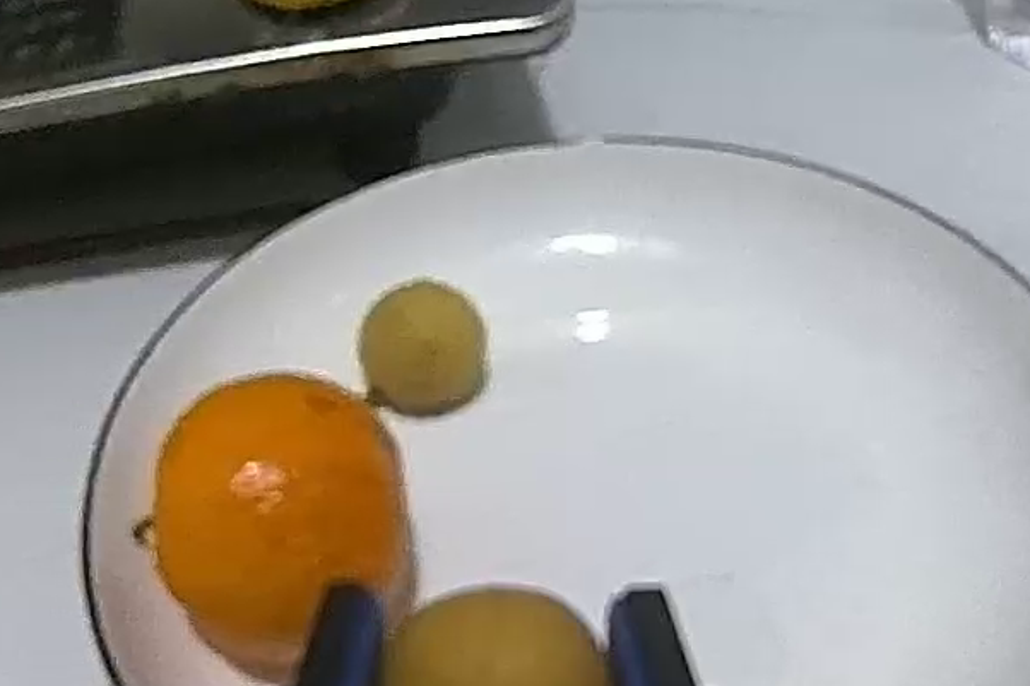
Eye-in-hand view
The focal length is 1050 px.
(1) Imagine looking back at the camera from the far side of the scene. Would the small yellow-green fruit at x=421, y=344 be on your right or left compared to the induction cooker?
a: right
b: left
Solution: b
(2) Sweeping the small yellow-green fruit at x=421, y=344 farther from the induction cooker: fingers go on which side of the small yellow-green fruit at x=421, y=344, left or right, in the camera view?
a: right
b: left
Solution: b
(3) Sweeping sideways from the photo's centre, which direction gets you to the edge without ever passing the white plate at x=837, y=450, right or left?
a: right
b: left
Solution: b
